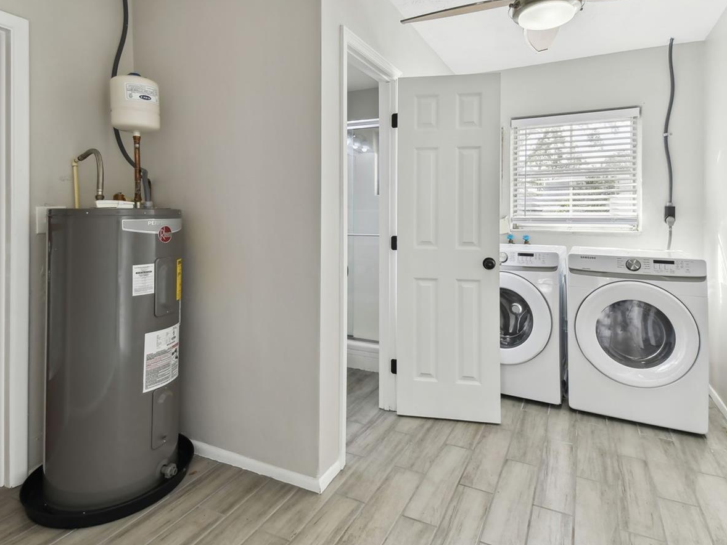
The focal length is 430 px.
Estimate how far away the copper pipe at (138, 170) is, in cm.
210.5
